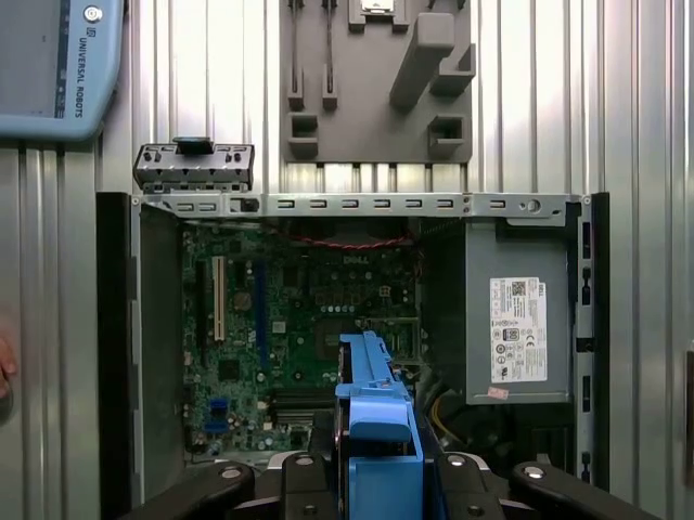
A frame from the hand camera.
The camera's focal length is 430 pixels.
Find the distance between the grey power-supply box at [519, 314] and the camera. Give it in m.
Roughly 0.316 meters.

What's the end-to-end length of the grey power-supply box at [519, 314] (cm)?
Around 11.8 centimeters long.

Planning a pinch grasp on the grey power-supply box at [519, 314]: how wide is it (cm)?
I'd say 7.8 centimeters.

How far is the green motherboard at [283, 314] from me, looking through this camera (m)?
0.448 meters.

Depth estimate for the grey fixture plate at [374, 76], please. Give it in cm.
Close to 46.3 centimeters.

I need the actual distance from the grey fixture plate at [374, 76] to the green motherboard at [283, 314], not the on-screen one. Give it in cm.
I get 27.5 centimeters.

